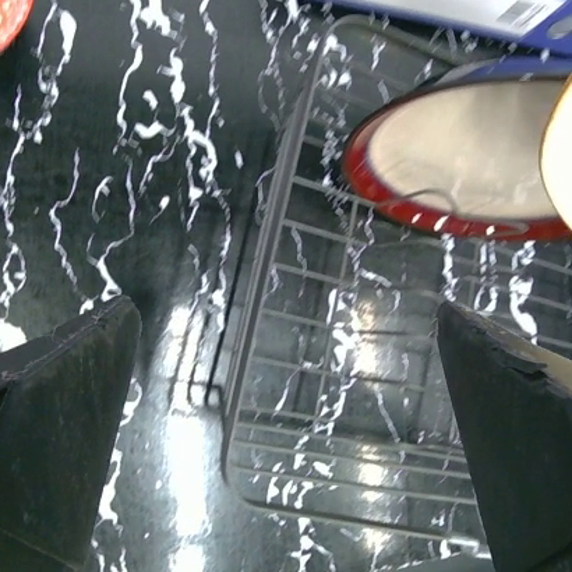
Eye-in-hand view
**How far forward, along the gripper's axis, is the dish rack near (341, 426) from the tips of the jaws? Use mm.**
It's 67 millimetres.

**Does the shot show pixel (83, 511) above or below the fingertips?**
In the shot, pixel (83, 511) is below the fingertips.

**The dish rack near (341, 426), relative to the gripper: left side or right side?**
Pretty sure it's right.

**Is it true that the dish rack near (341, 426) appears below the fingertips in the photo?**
Yes.

